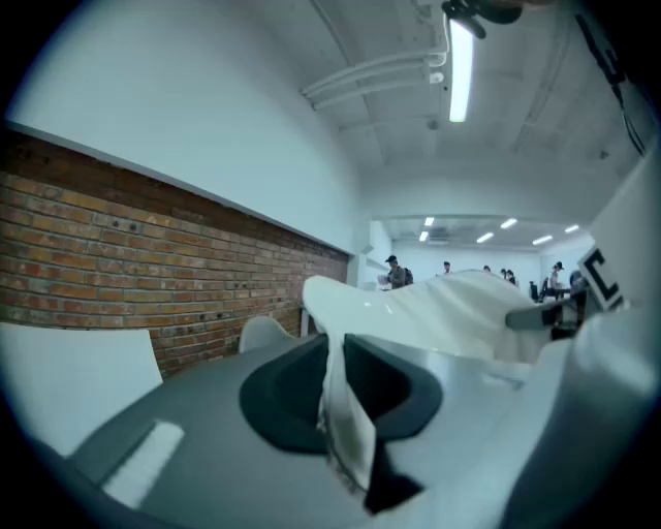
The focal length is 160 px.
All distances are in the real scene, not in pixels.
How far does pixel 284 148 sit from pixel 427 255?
19.995 feet

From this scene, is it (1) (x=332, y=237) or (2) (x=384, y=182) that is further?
(2) (x=384, y=182)

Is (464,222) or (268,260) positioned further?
(464,222)

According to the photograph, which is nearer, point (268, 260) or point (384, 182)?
point (268, 260)

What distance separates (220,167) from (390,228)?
19.630 feet

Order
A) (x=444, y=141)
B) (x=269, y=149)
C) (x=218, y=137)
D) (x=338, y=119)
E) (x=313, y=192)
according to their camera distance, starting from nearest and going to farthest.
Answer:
1. (x=218, y=137)
2. (x=269, y=149)
3. (x=313, y=192)
4. (x=338, y=119)
5. (x=444, y=141)

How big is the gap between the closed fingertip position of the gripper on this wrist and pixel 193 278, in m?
0.91

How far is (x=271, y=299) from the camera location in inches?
45.43

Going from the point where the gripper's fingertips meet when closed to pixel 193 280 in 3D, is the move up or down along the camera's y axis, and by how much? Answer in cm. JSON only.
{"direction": "down", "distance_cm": 5.0}

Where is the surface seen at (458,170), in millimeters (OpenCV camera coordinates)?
(2123, -1513, 1975)

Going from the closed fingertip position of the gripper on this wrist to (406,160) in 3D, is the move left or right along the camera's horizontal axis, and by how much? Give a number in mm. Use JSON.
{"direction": "right", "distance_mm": 1360}

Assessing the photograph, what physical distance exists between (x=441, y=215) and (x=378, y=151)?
146.6 cm

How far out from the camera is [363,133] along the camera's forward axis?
1888mm

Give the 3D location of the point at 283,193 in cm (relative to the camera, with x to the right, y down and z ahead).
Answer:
(-34.6, -48.1, 103.8)

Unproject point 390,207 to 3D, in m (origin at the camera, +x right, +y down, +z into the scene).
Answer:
(1.001, -0.909, 2.467)

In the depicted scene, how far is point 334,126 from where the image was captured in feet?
5.58

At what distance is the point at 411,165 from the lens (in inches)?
92.98

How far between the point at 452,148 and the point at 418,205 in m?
1.33

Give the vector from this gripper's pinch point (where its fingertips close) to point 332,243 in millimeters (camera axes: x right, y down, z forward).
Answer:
(-5, -254, 1663)

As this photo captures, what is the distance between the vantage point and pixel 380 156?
2.35 meters

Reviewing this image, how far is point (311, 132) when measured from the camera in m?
1.27

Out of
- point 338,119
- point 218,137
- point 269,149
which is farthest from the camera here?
point 338,119

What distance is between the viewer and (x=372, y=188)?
2.67m

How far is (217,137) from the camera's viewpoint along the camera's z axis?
0.56 m

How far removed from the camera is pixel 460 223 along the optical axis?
13.906ft

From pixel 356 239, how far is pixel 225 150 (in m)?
2.24

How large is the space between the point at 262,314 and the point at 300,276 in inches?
20.51
